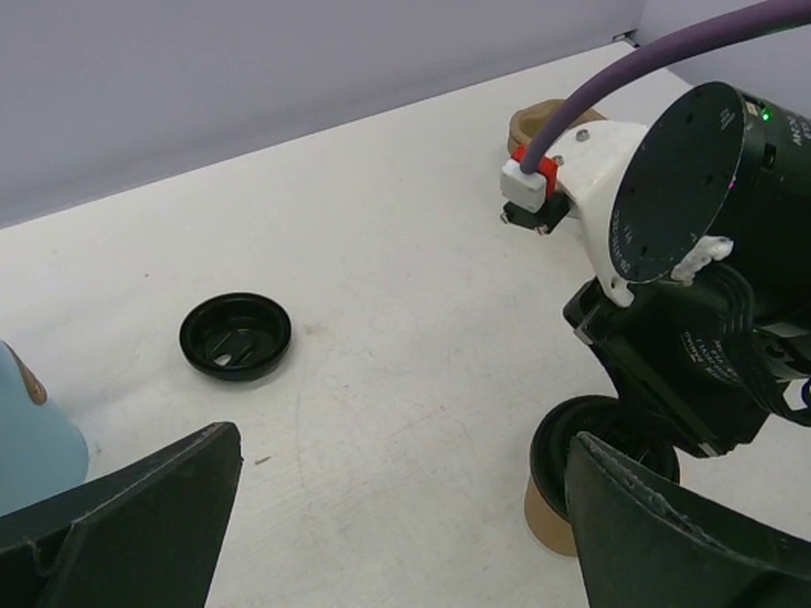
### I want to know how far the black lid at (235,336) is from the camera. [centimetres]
About 51.0 centimetres from the camera.

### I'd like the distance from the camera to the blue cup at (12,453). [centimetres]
36.1 centimetres from the camera.

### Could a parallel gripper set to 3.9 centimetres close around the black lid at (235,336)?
No

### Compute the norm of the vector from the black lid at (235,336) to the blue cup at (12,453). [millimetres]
It's about 192 millimetres.

